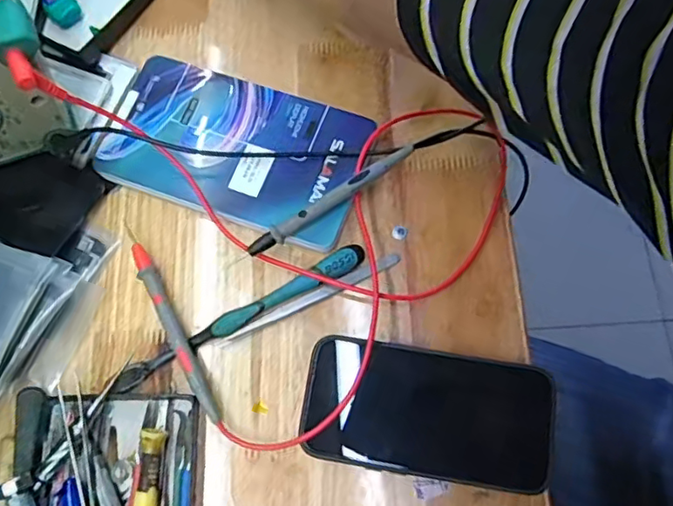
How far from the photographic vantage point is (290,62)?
17.33 inches

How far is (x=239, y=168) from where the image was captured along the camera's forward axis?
0.393m

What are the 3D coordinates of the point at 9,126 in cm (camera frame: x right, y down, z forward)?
(-21.0, -8.1, 36.7)

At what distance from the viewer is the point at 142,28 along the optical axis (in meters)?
0.456

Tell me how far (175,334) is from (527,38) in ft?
0.880

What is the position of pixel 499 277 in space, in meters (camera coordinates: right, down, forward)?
(0.109, 0.017, 0.383)

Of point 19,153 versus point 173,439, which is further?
point 19,153

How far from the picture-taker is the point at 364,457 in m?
0.341

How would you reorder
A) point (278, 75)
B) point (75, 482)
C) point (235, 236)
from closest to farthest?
point (75, 482), point (235, 236), point (278, 75)

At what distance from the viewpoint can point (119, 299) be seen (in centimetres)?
38.8

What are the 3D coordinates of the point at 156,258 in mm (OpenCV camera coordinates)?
(-124, 4, 394)

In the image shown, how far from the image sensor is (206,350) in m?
0.370

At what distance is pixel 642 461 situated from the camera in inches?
18.46

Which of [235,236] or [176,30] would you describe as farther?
[176,30]

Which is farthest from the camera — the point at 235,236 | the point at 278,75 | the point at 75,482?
the point at 278,75

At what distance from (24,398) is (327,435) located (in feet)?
0.632

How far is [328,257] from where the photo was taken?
378mm

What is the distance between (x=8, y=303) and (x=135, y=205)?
0.104m

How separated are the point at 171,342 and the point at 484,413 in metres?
0.200

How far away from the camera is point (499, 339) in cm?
36.8

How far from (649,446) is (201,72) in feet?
1.517

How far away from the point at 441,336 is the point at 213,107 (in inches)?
8.93

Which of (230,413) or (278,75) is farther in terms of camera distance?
(278,75)
